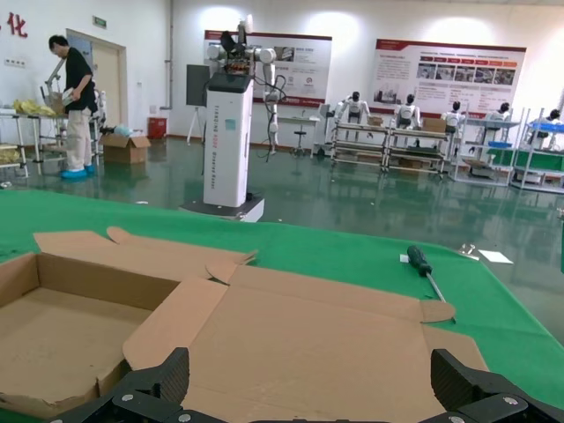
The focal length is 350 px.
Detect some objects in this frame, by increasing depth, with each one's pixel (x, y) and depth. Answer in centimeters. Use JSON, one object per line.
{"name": "open cardboard box", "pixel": [263, 344], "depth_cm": 36.4}
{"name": "brown cardboard box", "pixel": [263, 344], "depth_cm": 36.4}
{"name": "brown cardboard box", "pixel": [69, 309], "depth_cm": 44.6}
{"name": "screwdriver", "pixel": [417, 259], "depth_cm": 66.1}
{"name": "white robot", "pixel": [235, 66], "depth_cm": 251.1}
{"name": "metal rack", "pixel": [20, 146], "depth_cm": 400.8}
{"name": "brown cardboard box", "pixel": [117, 148], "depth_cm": 508.3}
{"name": "metal rack", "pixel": [528, 177], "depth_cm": 537.4}
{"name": "green exit sign", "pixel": [97, 21], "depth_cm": 542.5}
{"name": "metal rack", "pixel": [486, 174], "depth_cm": 563.4}
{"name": "metal rack", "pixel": [436, 156], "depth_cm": 571.9}
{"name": "white robot", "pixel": [407, 115], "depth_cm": 574.6}
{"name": "brown cardboard box", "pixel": [429, 124], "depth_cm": 577.5}
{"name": "wall poster board", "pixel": [481, 77], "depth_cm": 582.2}
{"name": "white robot", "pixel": [357, 108], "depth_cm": 601.7}
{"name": "brown cardboard box", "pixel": [372, 120], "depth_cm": 604.7}
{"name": "metal rack", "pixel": [342, 152], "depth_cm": 621.9}
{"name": "wall poster board", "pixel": [303, 61], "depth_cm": 625.6}
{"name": "black stool", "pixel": [299, 151], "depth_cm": 651.4}
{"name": "red box", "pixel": [157, 129], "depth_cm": 669.6}

